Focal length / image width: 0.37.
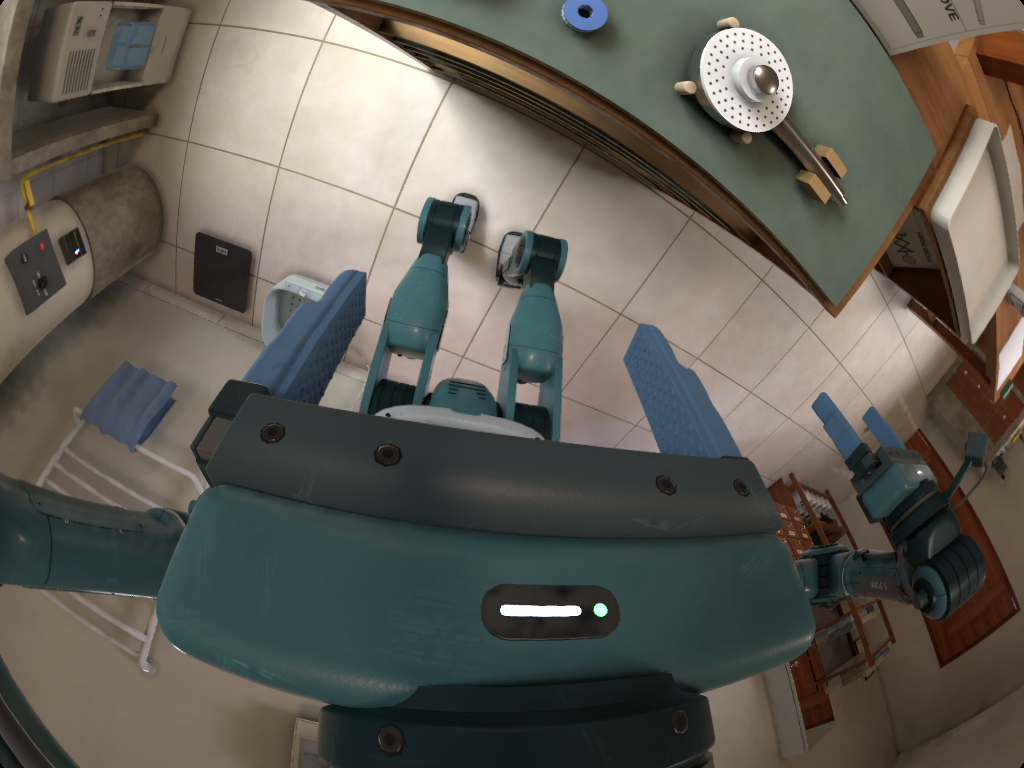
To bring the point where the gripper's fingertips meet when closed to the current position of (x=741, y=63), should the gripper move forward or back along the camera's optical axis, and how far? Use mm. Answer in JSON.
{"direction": "forward", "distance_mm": 64}

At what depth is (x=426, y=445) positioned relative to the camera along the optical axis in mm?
62

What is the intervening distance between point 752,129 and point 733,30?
10.4cm

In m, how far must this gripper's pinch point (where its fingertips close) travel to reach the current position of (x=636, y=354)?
0.056

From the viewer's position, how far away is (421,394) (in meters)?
0.638

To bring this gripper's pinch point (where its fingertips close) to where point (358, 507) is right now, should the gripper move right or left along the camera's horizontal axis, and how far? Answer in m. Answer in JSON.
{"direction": "left", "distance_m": 0.019}

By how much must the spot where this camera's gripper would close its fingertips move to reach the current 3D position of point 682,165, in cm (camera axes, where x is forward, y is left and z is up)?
(19.2, -18.9, 21.1)

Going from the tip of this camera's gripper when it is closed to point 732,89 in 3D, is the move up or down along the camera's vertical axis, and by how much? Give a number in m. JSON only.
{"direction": "up", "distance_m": 0.248}

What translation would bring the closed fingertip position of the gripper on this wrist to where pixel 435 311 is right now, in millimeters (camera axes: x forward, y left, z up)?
(518, 133, 102)

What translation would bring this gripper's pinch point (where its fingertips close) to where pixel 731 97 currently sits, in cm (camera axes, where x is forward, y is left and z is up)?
(9.6, -20.8, 24.1)

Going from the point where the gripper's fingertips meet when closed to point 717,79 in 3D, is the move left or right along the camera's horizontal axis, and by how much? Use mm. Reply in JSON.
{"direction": "right", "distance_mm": 191}

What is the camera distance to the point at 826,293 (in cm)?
41.8

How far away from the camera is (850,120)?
25.8cm

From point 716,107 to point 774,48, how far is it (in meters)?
0.105

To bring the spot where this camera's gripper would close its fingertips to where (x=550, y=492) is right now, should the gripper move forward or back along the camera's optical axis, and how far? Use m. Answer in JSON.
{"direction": "back", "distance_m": 0.090}

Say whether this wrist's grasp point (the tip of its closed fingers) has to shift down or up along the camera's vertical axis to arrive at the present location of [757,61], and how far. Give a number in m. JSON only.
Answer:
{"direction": "up", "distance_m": 0.266}

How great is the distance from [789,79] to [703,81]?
10.6 cm

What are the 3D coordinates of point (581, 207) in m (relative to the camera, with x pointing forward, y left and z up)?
(1.169, -0.231, 0.586)

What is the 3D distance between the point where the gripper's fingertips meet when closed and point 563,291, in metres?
1.273

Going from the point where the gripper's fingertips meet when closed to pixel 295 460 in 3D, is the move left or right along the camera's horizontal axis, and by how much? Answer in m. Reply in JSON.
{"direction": "left", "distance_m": 0.031}
